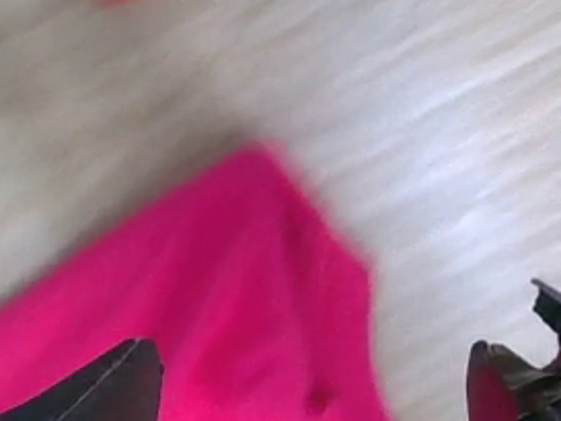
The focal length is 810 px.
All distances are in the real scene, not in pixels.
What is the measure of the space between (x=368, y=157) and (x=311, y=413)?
0.284ft

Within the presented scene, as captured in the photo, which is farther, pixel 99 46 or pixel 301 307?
pixel 301 307

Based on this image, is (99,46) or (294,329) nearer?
(99,46)

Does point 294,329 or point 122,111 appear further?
point 294,329

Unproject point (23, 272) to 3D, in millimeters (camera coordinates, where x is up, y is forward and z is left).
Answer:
(-19, 242, 76)

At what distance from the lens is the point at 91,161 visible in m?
0.237

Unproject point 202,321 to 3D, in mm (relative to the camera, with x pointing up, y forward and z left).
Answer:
(-35, 251, 24)

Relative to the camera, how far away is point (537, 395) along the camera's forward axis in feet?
0.367

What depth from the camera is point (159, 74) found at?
9.22 inches

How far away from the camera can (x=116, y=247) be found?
0.243 m

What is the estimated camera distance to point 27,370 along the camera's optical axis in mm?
246

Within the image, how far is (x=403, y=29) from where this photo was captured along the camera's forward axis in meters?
0.240

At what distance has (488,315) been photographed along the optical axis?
264mm

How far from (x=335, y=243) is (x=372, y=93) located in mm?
47

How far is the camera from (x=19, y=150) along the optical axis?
0.768 ft

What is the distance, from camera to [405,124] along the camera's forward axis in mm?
246

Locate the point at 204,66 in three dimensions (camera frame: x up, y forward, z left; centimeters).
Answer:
(4.1, 23.5, 2.2)

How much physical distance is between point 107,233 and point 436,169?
102mm

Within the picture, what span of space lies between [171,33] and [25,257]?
0.256 ft

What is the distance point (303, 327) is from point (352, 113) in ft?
0.226

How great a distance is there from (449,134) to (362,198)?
0.033 meters
